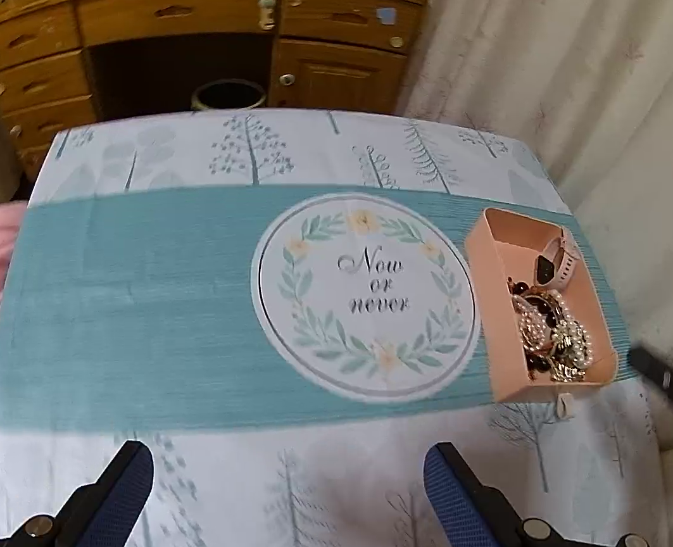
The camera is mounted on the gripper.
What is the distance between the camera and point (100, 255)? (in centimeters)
29.4 cm
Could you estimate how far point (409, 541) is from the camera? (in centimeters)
22.1 cm
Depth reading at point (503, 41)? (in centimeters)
57.3 cm
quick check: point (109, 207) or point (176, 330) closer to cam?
point (176, 330)
